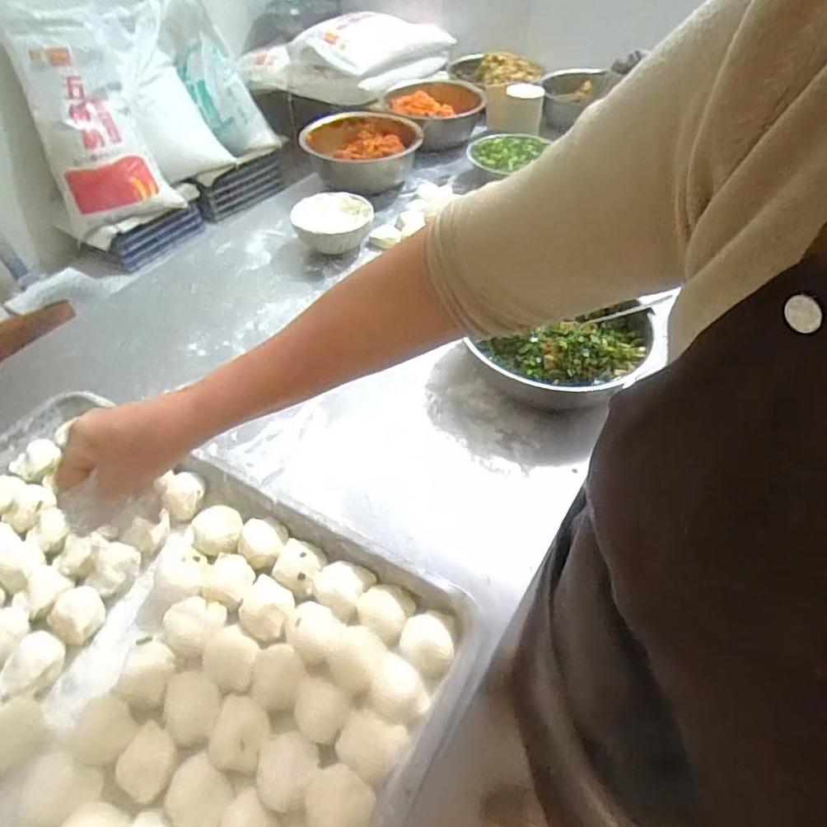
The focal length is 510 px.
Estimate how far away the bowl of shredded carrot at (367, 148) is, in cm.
107.7
